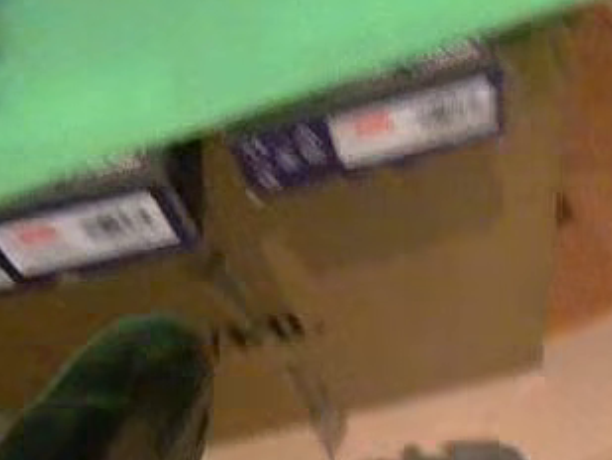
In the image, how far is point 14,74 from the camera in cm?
40.8

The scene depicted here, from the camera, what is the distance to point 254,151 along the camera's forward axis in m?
0.378

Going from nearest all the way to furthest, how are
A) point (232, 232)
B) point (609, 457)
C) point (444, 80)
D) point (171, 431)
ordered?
point (171, 431)
point (444, 80)
point (232, 232)
point (609, 457)

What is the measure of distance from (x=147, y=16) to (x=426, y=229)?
23.3 cm

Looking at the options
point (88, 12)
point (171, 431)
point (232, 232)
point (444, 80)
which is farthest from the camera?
point (232, 232)

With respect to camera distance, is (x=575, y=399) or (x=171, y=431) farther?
(x=575, y=399)

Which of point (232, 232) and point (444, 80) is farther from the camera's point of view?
point (232, 232)

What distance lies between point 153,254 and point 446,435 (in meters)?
0.519

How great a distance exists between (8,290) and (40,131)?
0.077 metres

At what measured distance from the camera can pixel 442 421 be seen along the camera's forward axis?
2.683ft

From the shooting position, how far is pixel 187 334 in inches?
3.92

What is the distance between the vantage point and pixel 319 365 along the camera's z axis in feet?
2.353

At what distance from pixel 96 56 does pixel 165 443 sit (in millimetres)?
342

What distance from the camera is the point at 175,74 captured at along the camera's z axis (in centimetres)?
38.5

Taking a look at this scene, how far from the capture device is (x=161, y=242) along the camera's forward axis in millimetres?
379

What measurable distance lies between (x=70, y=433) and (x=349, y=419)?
2.609 feet

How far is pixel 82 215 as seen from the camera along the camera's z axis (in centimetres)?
36.5

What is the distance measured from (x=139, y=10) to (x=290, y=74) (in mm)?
92

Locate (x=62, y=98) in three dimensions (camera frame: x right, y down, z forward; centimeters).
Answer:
(-11.2, -6.0, 39.2)

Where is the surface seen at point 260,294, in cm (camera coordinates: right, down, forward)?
(-3.3, 4.8, 58.6)

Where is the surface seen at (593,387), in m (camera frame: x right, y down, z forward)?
(0.299, 0.165, 0.794)

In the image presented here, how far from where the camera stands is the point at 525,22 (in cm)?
36.5

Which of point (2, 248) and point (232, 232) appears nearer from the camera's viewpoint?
point (2, 248)
